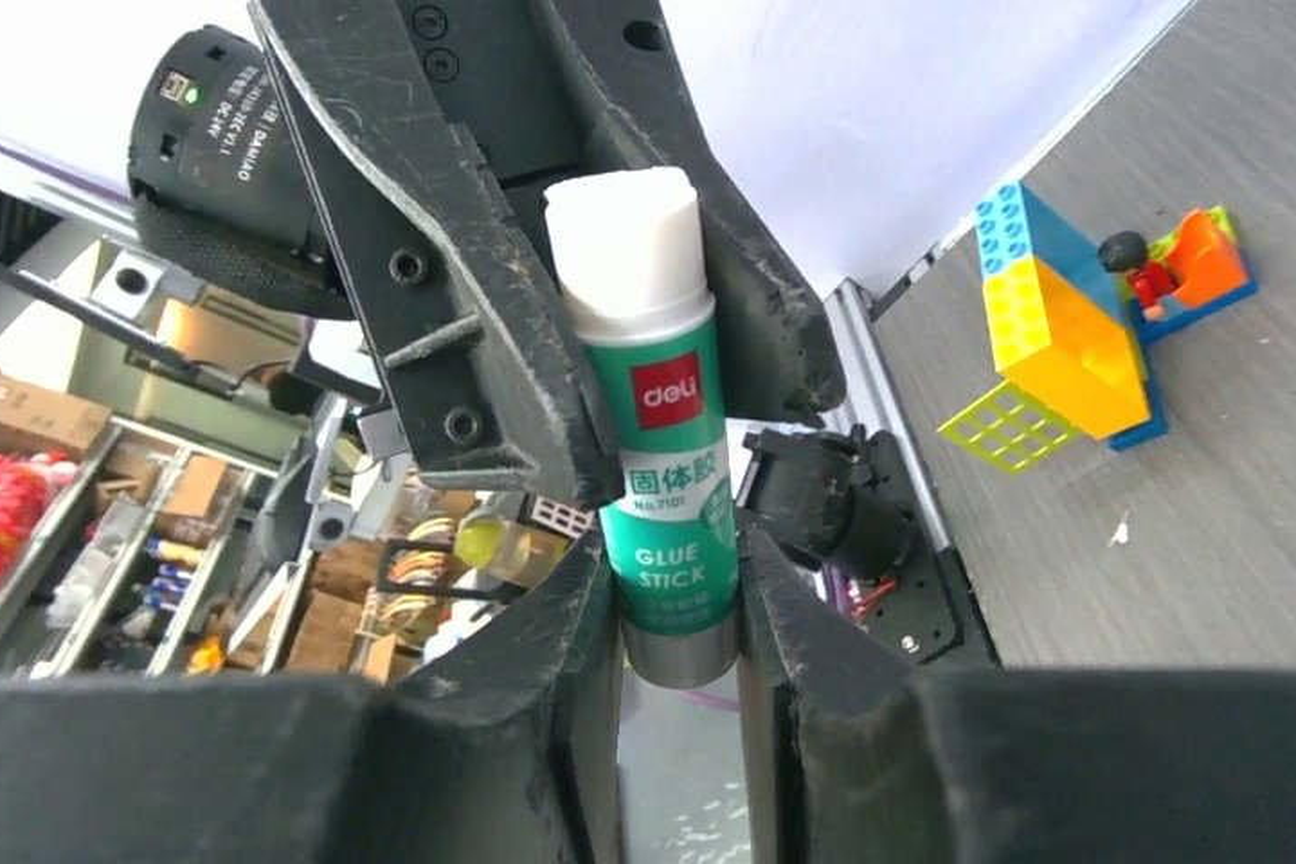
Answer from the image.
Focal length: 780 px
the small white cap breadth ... 1.6 cm
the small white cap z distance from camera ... 8.1 cm
